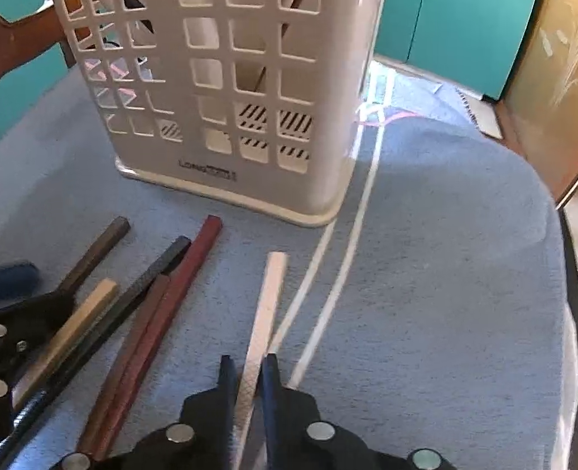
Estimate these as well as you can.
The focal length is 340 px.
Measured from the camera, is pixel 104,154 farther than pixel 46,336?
yes
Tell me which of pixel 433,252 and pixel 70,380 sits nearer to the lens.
pixel 70,380
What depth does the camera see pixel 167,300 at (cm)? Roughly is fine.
13cm
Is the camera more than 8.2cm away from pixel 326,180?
yes
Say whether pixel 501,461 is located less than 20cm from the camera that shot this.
yes
